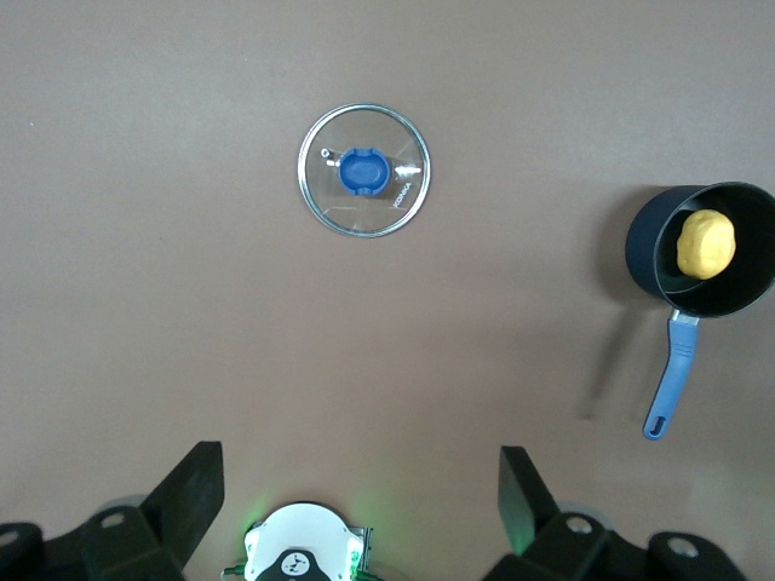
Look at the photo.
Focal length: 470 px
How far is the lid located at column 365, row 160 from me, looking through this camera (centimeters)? 55.8 centimeters
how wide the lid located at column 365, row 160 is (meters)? 0.172 meters
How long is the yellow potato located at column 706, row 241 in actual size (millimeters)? 88 millimeters
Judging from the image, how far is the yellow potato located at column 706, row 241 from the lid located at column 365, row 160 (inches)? 17.1 inches
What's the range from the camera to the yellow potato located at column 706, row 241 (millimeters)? 579 millimeters
